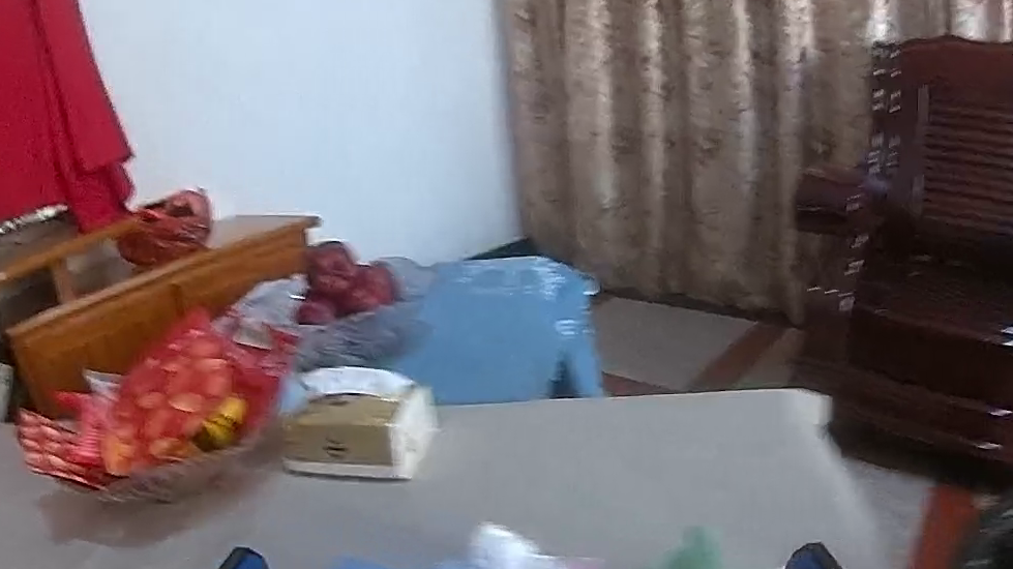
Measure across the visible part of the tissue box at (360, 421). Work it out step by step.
Physical span ≈ 9.8 cm
Edges: (356, 476), (365, 368)
Span in the image = √((365 − 356)² + (476 − 368)²) = 108 px
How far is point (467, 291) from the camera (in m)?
1.025
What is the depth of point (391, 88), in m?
2.121
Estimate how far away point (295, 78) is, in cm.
180.7
